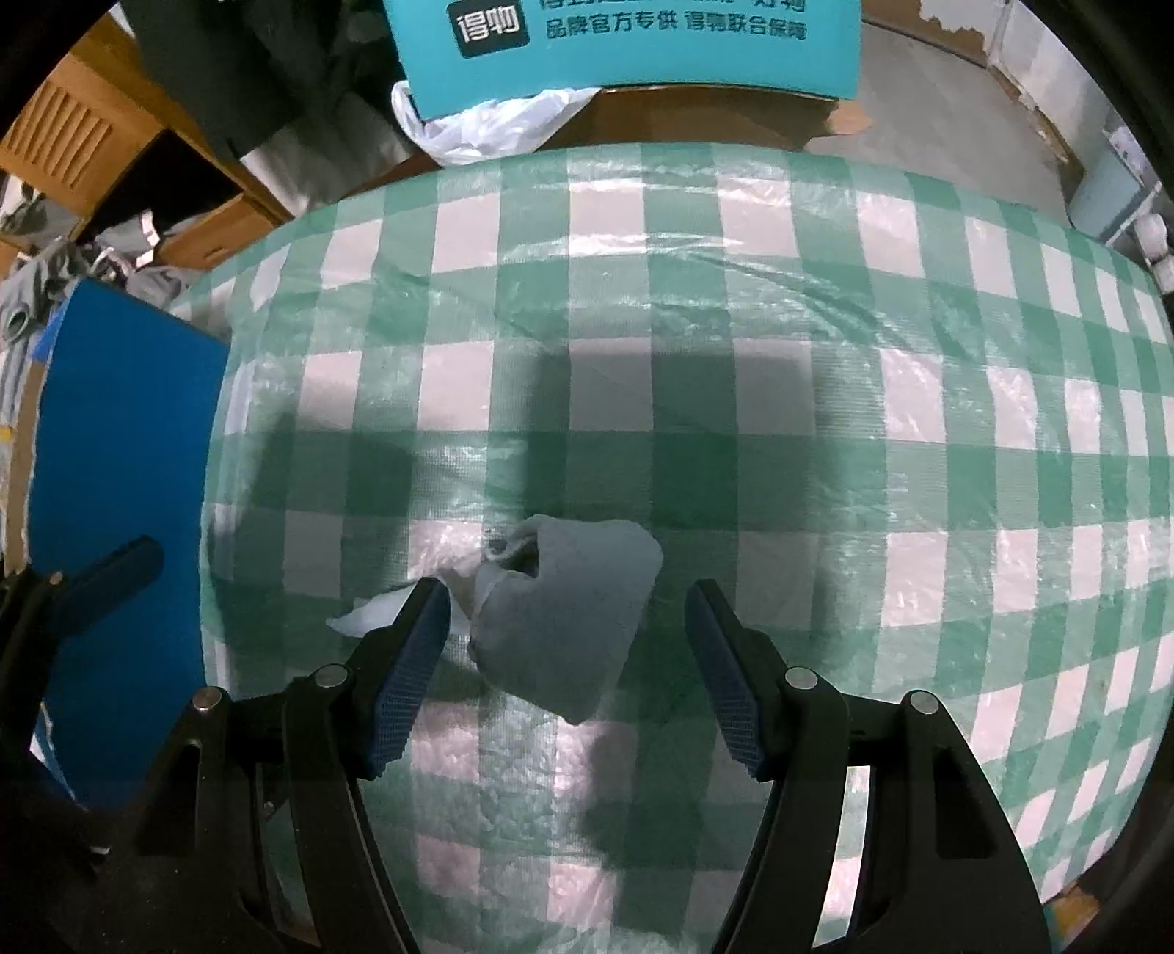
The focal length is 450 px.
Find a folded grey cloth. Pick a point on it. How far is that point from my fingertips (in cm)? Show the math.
Where the fingertips would meet: pixel (571, 599), depth ~ 12.9 cm
Folded grey cloth: pixel (566, 624), depth ~ 10.5 cm
Ahead = object depth - fingertip depth = 10.5 - 12.9 = -2.4 cm
Right of the fingertips ~ -0.2 cm
Down from the fingertips ~ 0.0 cm
Total distance = sqrt(ahead**2 + right**2 + down**2) = sqrt((-2.4)**2 + (-0.2)**2 + 0.0**2) = 2.4 cm
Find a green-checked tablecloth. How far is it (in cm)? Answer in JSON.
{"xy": [808, 412], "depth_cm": 14.2}
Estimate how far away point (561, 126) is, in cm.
27.4
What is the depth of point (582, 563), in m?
0.109
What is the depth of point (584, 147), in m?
0.154
